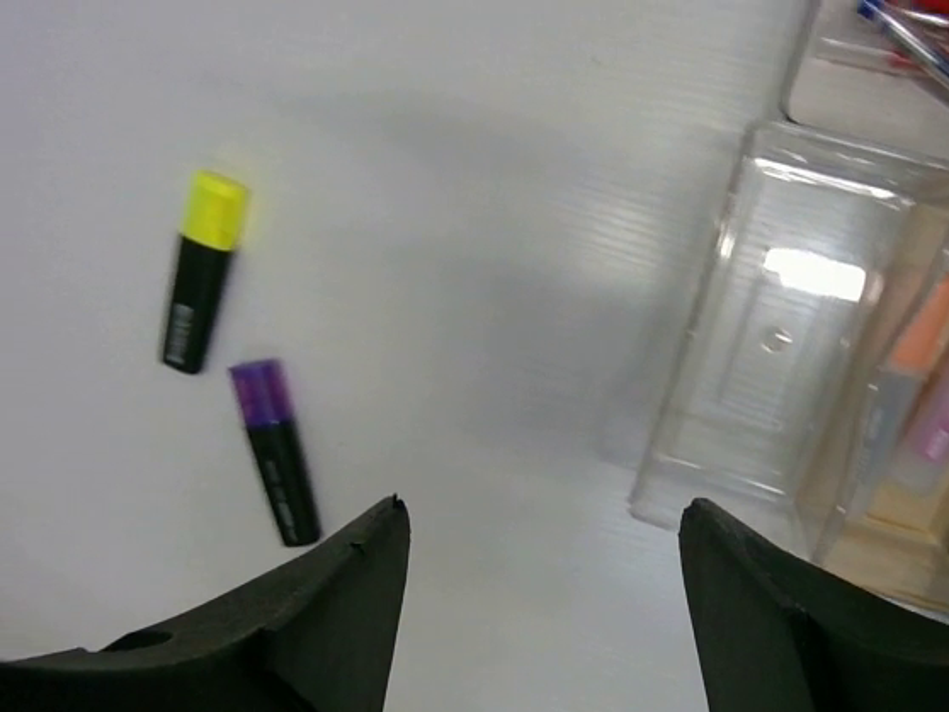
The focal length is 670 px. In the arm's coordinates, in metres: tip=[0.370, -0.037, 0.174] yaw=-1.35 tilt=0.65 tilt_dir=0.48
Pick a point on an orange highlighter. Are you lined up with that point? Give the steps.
Orange highlighter: at (902, 378)
Going straight down, the gripper lands at: (621, 374)
Gap right in the picture ≈ 0.125 m
Gap up in the picture ≈ 0.005 m
Picture right, in the arm's axes = (cos(yaw), sin(yaw)) = (cos(-1.35), sin(-1.35)) = (0.219, -0.976)
Picture up, in the arm's axes = (-sin(yaw), cos(yaw)) = (0.976, 0.219)
Move = gap right × picture right + gap up × picture up = 0.125 × (0.219, -0.976) + 0.005 × (0.976, 0.219) = (0.032, -0.121) m
New position = tip + move = (0.370, -0.037) + (0.032, -0.121) = (0.402, -0.158) m
Distance to move = √(0.032² + (-0.121)²) = 0.125 m
Lined up (within 0.02 m)? 0.125 ≥ 0.02, so no
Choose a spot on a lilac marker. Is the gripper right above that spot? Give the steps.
Lilac marker: at (262, 395)
Going straight down, the gripper lands at: (621, 374)
Gap right in the picture ≈ -0.186 m
Gap up in the picture ≈ -0.014 m
Picture right, in the arm's axes = (cos(yaw), sin(yaw)) = (cos(-1.35), sin(-1.35)) = (0.219, -0.976)
Picture up, in the arm's axes = (-sin(yaw), cos(yaw)) = (0.976, 0.219)
Move = gap right × picture right + gap up × picture up = -0.186 × (0.219, -0.976) + (-0.014) × (0.976, 0.219) = (-0.054, 0.178) m
New position = tip + move = (0.370, -0.037) + (-0.054, 0.178) = (0.316, 0.141) m
Distance to move = √((-0.054)² + 0.178²) = 0.186 m
Lined up (within 0.02 m)? 0.186 ≥ 0.02, so no
